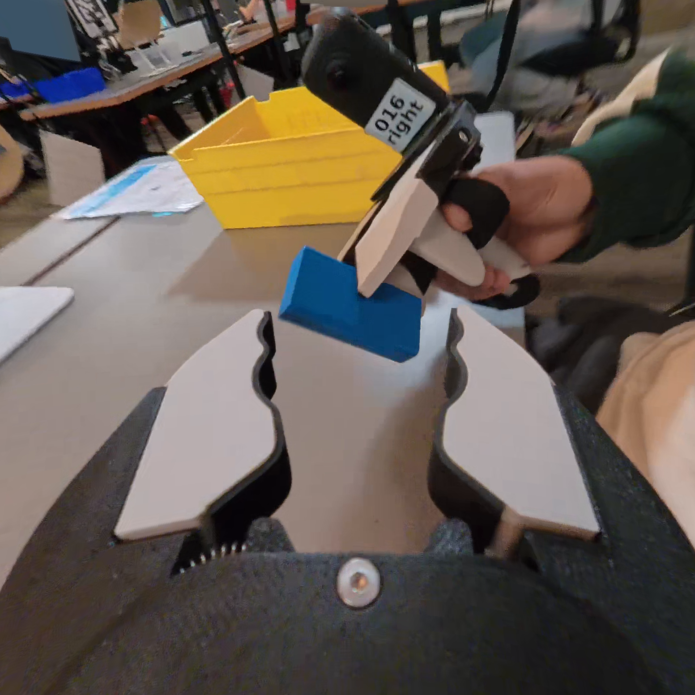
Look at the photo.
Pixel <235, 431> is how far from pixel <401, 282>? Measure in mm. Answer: About 147 millimetres
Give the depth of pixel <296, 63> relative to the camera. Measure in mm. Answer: About 3124 millimetres
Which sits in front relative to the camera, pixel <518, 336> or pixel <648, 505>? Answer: Pixel <648, 505>
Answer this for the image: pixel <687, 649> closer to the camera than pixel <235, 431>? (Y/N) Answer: Y
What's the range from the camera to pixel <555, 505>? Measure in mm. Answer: About 63 millimetres
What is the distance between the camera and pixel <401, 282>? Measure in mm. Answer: About 204 millimetres
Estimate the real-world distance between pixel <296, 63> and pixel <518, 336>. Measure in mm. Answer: About 3849 millimetres
